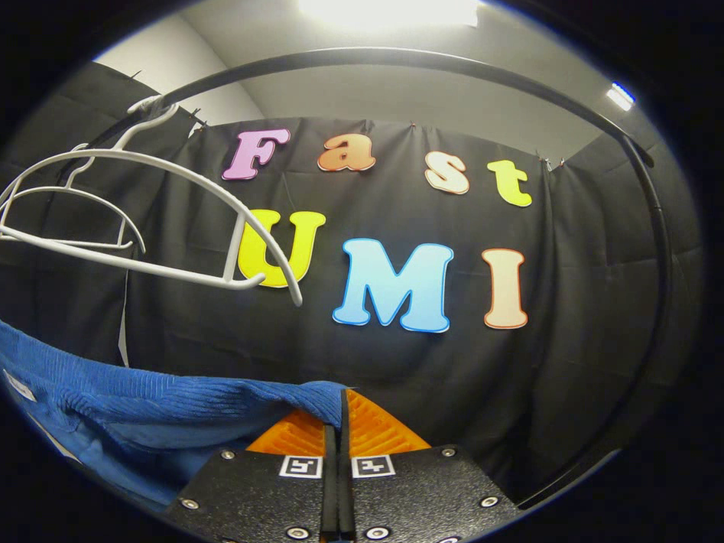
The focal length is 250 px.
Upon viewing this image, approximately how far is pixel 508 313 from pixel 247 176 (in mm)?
1194

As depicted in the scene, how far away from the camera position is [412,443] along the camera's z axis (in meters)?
0.07

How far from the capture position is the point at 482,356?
2.344ft

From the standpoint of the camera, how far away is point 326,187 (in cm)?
91.0

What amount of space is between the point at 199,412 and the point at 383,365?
696 mm

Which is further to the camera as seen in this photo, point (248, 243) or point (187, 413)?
point (248, 243)

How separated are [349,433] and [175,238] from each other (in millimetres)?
1048

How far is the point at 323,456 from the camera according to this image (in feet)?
0.21

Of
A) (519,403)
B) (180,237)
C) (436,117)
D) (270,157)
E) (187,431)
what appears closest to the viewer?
(187,431)

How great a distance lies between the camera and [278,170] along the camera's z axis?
92.1 cm

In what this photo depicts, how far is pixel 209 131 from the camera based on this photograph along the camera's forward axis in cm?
93.6

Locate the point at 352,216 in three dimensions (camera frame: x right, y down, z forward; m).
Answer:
(-0.034, -0.226, 0.876)

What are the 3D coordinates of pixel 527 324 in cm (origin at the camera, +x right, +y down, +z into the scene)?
(60.1, 20.6, 71.8)

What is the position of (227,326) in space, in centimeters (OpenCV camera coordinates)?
(-45.0, 21.2, 71.8)

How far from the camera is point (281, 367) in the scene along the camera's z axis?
70.9 cm

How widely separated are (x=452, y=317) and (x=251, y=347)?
0.67 meters

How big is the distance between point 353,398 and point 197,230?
100.6 centimetres

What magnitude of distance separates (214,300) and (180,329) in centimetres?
19.2

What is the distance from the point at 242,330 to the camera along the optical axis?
725mm

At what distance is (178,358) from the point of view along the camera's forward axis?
65.1 cm

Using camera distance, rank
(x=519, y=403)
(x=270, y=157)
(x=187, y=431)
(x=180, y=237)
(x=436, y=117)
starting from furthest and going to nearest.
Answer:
(x=436, y=117)
(x=270, y=157)
(x=180, y=237)
(x=519, y=403)
(x=187, y=431)

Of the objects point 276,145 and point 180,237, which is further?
point 276,145
